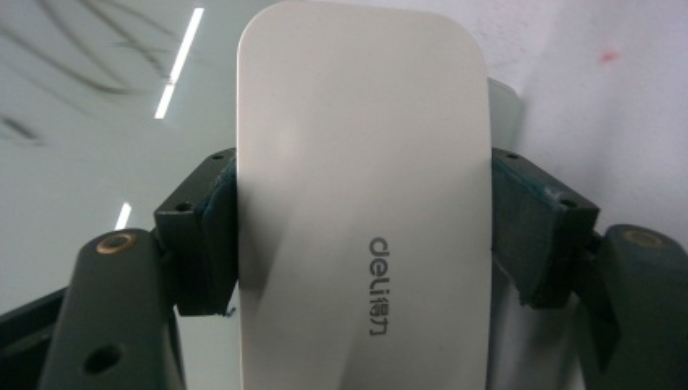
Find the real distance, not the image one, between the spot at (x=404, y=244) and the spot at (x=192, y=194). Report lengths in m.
0.051 m

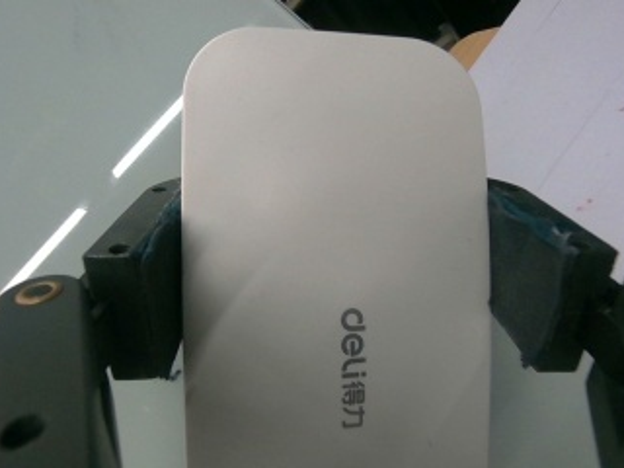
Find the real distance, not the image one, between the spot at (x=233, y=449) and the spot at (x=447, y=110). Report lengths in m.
0.085 m

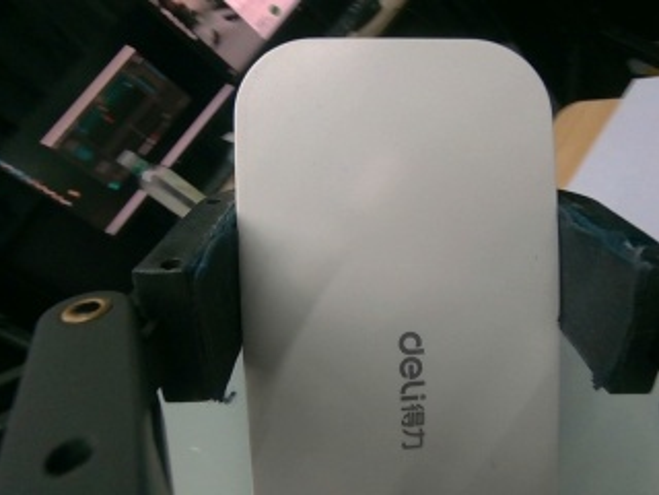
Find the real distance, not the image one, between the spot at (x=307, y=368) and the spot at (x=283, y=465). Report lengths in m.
0.020 m

